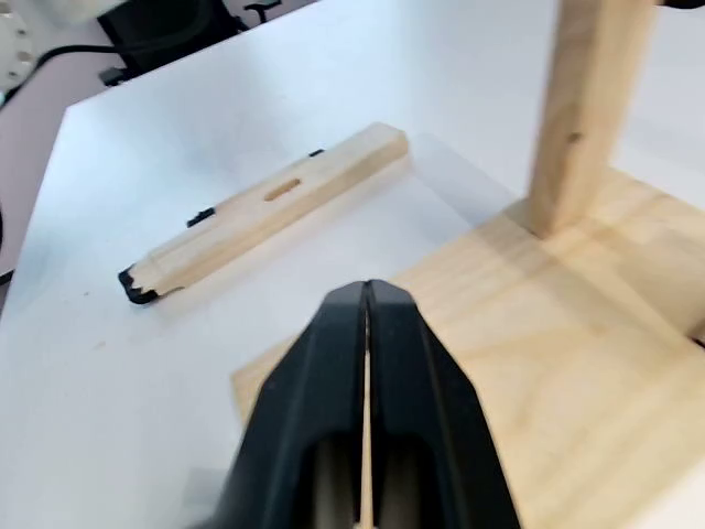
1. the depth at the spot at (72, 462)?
0.183 metres from the camera.
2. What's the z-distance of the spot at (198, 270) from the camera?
About 0.248 metres.
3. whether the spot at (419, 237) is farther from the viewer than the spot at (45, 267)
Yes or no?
no
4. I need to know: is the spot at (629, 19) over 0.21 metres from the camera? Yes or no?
no
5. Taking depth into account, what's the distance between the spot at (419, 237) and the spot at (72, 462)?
Close to 0.240 metres.
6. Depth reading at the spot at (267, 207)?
0.258 metres, roughly.
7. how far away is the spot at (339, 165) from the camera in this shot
Roughly 0.267 metres from the viewpoint.
